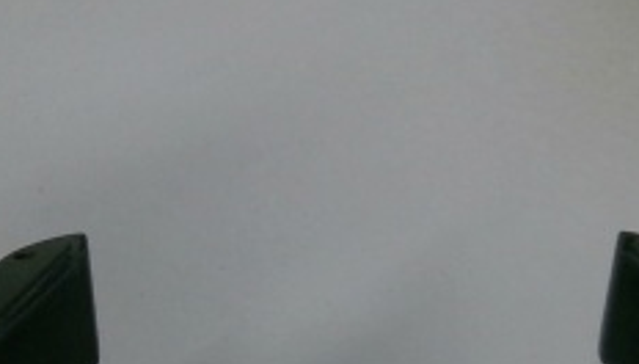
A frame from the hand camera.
The additional distance from the camera to the point at (577, 147), beyond the point at (348, 227), is 0.028 m.
The scene depth at the point at (75, 348) is 0.082 m.
The estimated distance from the point at (577, 147) to the point at (348, 227) is 0.078 m.
Of the point at (615, 1) and the point at (499, 337), the shallower in depth is the point at (499, 337).
